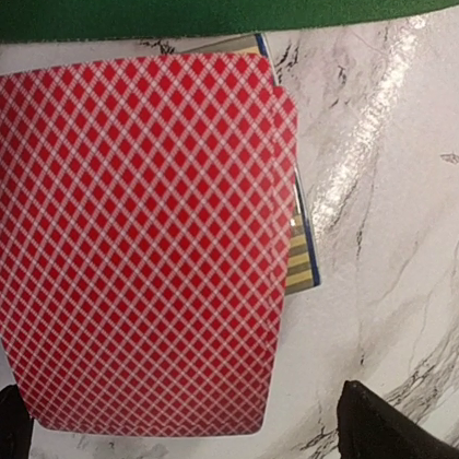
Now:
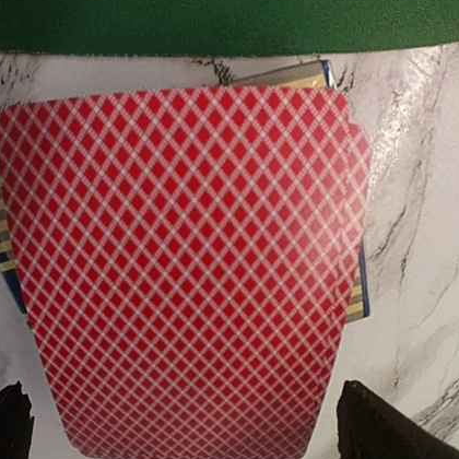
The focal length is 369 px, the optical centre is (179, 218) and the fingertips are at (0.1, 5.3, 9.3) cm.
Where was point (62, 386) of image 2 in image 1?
[27, 361]
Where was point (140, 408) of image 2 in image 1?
[101, 382]
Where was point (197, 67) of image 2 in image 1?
[144, 48]
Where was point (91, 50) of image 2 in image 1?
[46, 37]
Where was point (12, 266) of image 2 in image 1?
out of view
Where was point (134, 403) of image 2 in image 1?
[95, 377]
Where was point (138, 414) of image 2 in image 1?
[100, 389]
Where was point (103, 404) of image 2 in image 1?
[65, 379]
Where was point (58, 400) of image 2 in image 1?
[24, 376]
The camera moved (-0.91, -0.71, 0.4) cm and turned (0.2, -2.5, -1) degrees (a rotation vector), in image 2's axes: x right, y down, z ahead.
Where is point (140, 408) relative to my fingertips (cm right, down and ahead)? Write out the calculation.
In image 1: (101, 382)
Lens distortion: too large to triangulate
Depth ≈ 7.8 cm
Right of the camera ≈ -0.9 cm
Down from the camera ≈ 4.4 cm
From the fingertips = (right, down, depth) - fingertips = (-0.9, 4.4, 7.8) - (0.1, 5.3, 9.3) = (-1.0, -0.9, -1.5) cm
Between the fingers? maybe
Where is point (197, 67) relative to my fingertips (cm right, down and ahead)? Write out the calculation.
In image 1: (144, 48)
Lens distortion: too large to triangulate
Depth ≈ 8.9 cm
Right of the camera ≈ 0.5 cm
Down from the camera ≈ -3.8 cm
From the fingertips = (right, down, depth) - fingertips = (0.5, -3.8, 8.9) - (0.1, 5.3, 9.3) = (0.4, -9.1, -0.4) cm
Between the fingers? no
